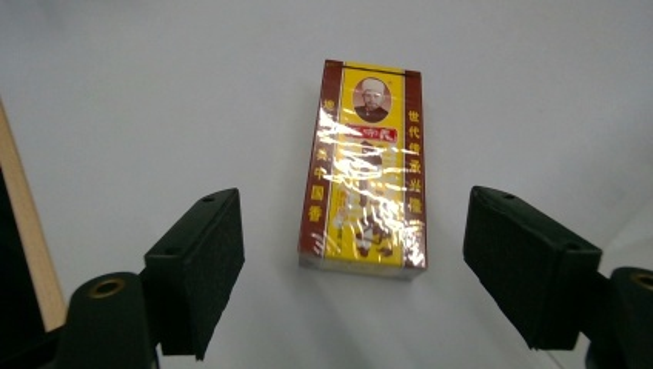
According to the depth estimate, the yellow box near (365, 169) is 7 in from the camera.
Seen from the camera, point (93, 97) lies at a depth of 8 in.
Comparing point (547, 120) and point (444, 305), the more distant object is point (547, 120).
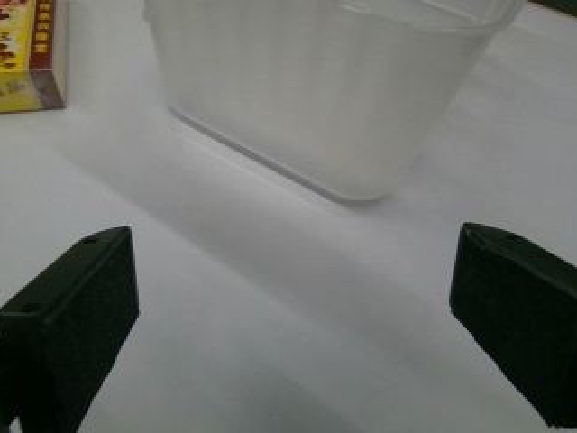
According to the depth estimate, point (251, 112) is 7 in from the camera.
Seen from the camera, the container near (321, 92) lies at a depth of 6 in.
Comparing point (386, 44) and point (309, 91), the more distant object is point (309, 91).
